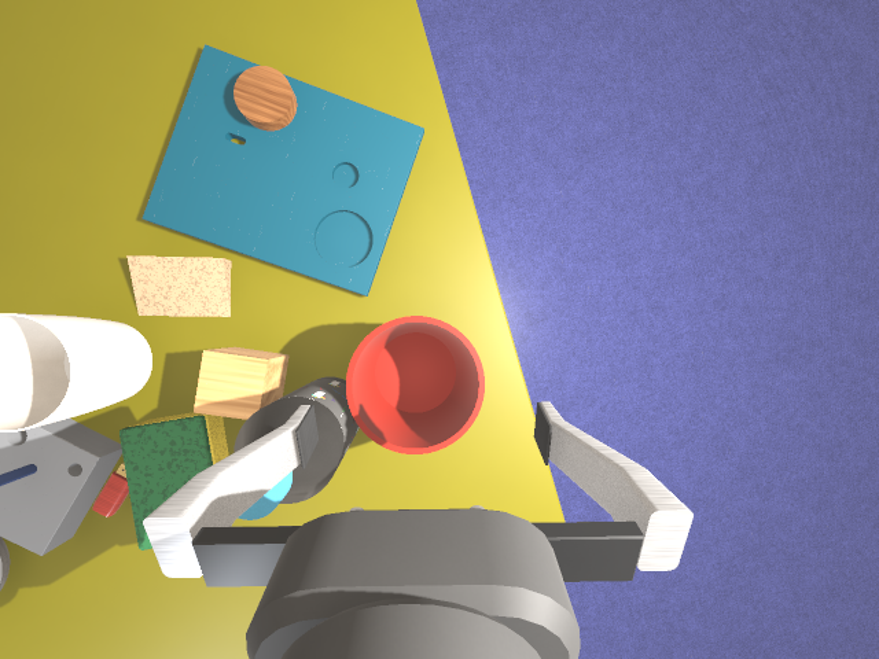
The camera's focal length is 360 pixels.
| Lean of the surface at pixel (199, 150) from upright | 90° |
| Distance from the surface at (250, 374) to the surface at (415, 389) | 0.13m |
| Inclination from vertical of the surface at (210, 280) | 75° |
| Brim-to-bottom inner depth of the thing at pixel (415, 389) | 0.07m |
